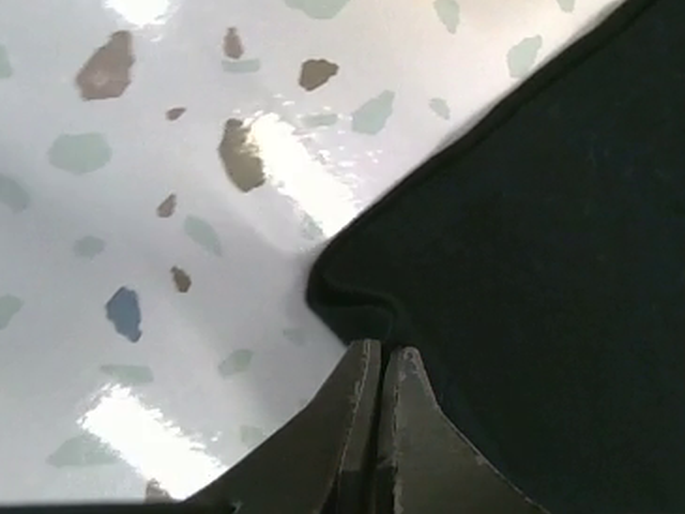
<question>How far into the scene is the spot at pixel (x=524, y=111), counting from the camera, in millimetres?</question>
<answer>241</answer>
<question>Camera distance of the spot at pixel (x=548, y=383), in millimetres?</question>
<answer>263</answer>
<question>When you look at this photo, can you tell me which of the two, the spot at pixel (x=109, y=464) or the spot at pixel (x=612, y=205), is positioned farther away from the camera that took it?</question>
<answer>spot at pixel (x=612, y=205)</answer>
